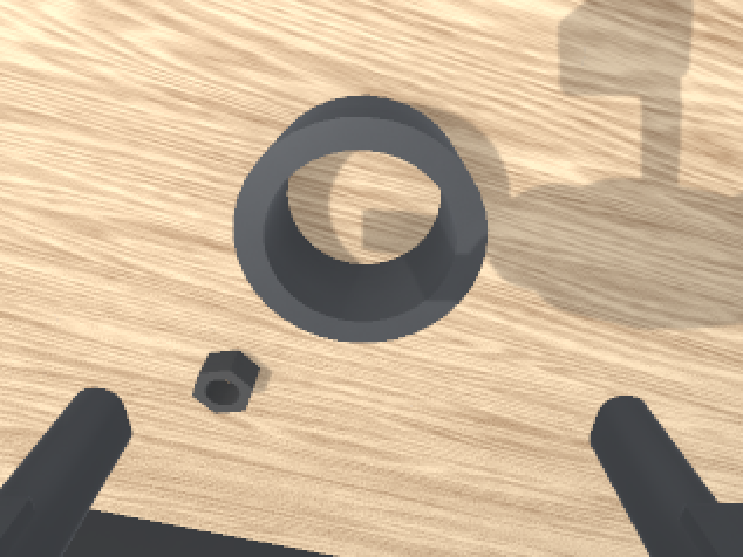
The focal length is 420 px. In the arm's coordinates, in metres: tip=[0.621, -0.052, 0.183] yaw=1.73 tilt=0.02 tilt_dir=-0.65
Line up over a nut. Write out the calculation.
Nut: pixel (226, 392)
Going straight down, the gripper lands at: (371, 199)
Gap right in the image ≈ -0.086 m
Gap up in the image ≈ -0.126 m
Image right, in the arm's axes = (cos(yaw), sin(yaw)) = (cos(1.73), sin(1.73)) = (-0.159, 0.987)
Image up, in the arm's axes = (-sin(yaw), cos(yaw)) = (-0.987, -0.159)
Move = gap right * image right + gap up * image up = -0.086 * (-0.159, 0.987) + (-0.126) * (-0.987, -0.159) = (0.138, -0.065) m
Goal = tip + move = (0.621, -0.052) + (0.138, -0.065) = (0.759, -0.117) m
Distance to move = sqrt(0.138^2 + (-0.065)^2) = 0.153 m
Lined up to begin with (within 0.02 m)? 0.153 >= 0.02, so no
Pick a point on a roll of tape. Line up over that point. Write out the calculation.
Roll of tape: pixel (352, 286)
Going straight down, the gripper lands at: (371, 199)
Gap right in the image ≈ -0.009 m
Gap up in the image ≈ -0.037 m
Image right, in the arm's axes = (cos(yaw), sin(yaw)) = (cos(1.73), sin(1.73)) = (-0.159, 0.987)
Image up, in the arm's axes = (-sin(yaw), cos(yaw)) = (-0.987, -0.159)
Move = gap right * image right + gap up * image up = -0.009 * (-0.159, 0.987) + (-0.037) * (-0.987, -0.159) = (0.038, -0.003) m
Goal = tip + move = (0.621, -0.052) + (0.038, -0.003) = (0.659, -0.055) m
Distance to move = sqrt(0.038^2 + (-0.003)^2) = 0.038 m
Lined up to begin with (within 0.02 m)? 0.038 >= 0.02, so no
